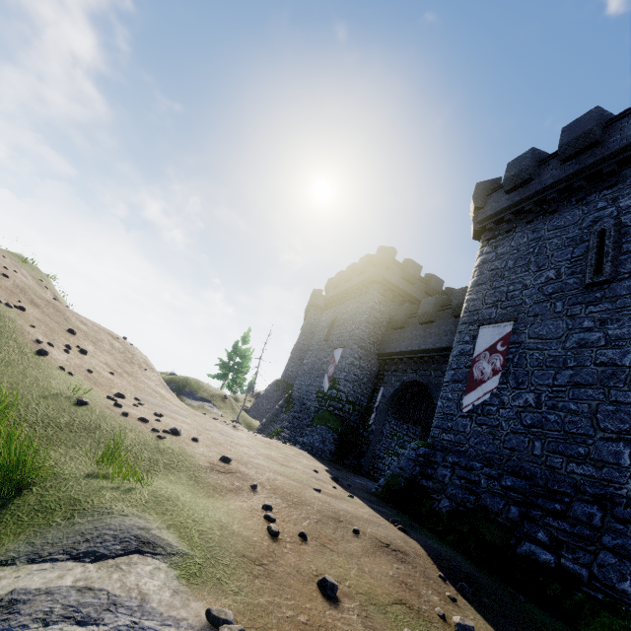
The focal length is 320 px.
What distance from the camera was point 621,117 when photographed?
1198 cm

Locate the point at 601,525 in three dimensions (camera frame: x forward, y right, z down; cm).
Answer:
(741, 673, 492)

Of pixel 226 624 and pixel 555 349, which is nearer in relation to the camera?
pixel 226 624

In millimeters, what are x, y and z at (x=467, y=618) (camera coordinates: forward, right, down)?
(5188, 2505, 4985)

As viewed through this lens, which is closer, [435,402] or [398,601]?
[398,601]

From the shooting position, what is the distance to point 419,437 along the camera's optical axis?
2231 cm

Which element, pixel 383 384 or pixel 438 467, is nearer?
pixel 438 467

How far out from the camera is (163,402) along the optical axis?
12.8m

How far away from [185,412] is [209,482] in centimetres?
820

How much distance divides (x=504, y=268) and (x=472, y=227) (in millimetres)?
3888

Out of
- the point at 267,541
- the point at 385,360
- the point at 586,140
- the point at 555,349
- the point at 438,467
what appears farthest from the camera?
the point at 385,360

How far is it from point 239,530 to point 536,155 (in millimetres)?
18955

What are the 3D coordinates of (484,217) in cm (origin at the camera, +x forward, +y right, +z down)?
(1652, 885, -514)

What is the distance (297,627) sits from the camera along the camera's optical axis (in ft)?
11.1

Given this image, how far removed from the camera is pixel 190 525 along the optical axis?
4.30 metres

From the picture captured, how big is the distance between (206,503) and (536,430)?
9.84 meters

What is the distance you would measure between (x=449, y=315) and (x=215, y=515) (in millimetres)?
17968

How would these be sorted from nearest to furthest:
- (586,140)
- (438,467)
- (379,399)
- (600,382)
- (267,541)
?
(267,541), (600,382), (438,467), (586,140), (379,399)

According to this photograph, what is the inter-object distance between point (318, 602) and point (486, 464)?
29.1ft

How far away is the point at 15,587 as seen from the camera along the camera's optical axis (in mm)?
2762

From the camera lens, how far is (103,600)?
9.10 ft

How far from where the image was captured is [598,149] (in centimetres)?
1227

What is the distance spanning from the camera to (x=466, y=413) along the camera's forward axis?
12.4 meters
